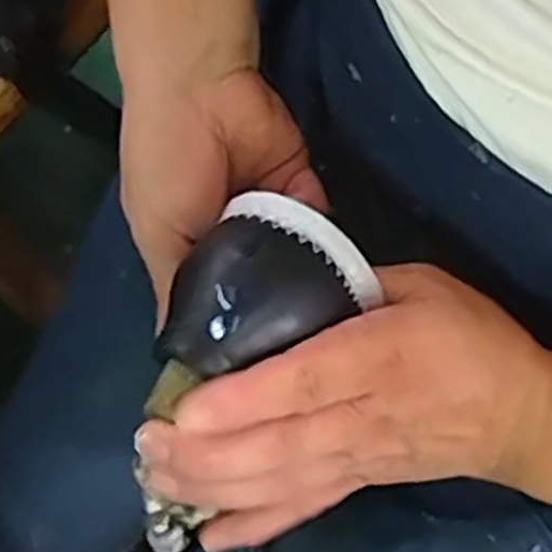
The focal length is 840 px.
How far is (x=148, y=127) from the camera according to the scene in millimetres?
343

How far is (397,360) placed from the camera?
0.318m

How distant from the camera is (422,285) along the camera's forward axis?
0.347 metres

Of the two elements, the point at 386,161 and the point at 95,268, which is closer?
the point at 386,161

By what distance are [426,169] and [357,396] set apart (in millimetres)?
105

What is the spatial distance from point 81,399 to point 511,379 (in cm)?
24.3

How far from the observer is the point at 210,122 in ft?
1.157

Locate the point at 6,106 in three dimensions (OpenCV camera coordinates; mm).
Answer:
(-185, -118, 576)

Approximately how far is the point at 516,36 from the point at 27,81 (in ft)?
1.225

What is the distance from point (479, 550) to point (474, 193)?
181 mm

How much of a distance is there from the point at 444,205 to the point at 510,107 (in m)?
0.073

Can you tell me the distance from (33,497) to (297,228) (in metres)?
0.246

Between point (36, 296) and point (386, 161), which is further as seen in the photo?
point (36, 296)

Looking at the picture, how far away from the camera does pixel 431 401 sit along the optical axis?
0.328 metres

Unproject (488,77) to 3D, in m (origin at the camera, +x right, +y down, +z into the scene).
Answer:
(0.076, -0.071, 0.294)

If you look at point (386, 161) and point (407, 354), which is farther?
point (386, 161)

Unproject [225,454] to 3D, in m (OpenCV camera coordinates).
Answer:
(-0.017, 0.061, 0.296)

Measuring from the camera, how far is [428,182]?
1.189 ft

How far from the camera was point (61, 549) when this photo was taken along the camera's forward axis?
479 mm

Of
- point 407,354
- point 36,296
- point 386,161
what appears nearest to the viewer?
point 407,354

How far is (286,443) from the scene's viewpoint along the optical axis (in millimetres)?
304

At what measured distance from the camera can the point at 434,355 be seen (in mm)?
326

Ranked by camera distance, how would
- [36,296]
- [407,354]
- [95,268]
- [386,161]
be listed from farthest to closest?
[36,296], [95,268], [386,161], [407,354]
